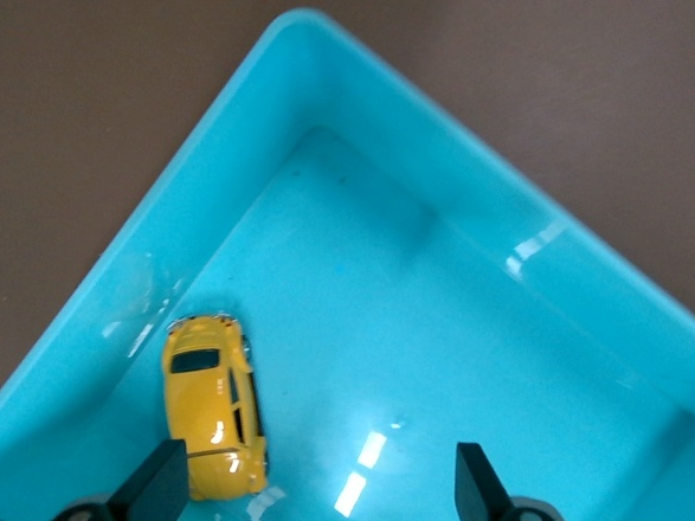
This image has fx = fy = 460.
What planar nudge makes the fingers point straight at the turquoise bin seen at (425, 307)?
Right by 5.4 cm / up by 3.4 cm
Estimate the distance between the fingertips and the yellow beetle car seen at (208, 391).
Around 9.9 cm
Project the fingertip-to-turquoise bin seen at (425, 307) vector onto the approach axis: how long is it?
Around 11.5 cm
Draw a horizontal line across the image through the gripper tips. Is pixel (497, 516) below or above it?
Below
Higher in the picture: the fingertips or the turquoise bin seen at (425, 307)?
The turquoise bin seen at (425, 307)
